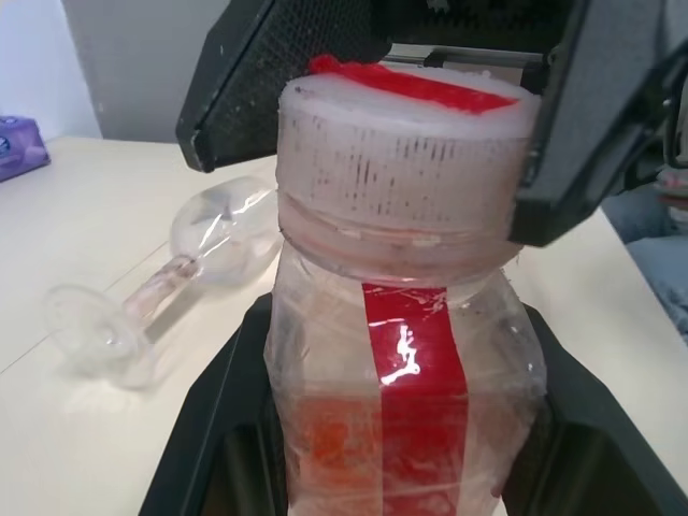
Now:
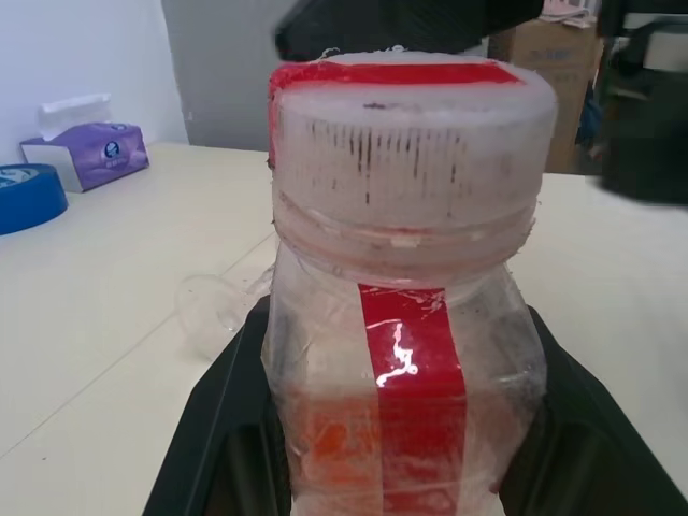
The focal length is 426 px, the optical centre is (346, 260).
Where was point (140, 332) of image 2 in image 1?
[13, 351]
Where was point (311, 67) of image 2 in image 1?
moved
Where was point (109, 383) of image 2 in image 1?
out of view
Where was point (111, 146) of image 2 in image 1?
[1, 142]
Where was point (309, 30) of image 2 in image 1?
moved
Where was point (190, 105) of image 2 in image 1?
[100, 97]
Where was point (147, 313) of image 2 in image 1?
[25, 329]
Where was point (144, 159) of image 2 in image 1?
[43, 156]
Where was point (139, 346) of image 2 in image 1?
[9, 367]
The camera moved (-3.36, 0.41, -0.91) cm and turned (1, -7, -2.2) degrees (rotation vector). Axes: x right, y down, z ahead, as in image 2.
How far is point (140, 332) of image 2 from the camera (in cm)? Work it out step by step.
Match in image 1: (13, 351)
Lens distortion: too large to triangulate
Depth ~ 29.2 cm
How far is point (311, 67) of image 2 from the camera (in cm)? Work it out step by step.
Match in image 1: it moved, so can't triangulate
Depth ~ 6.3 cm
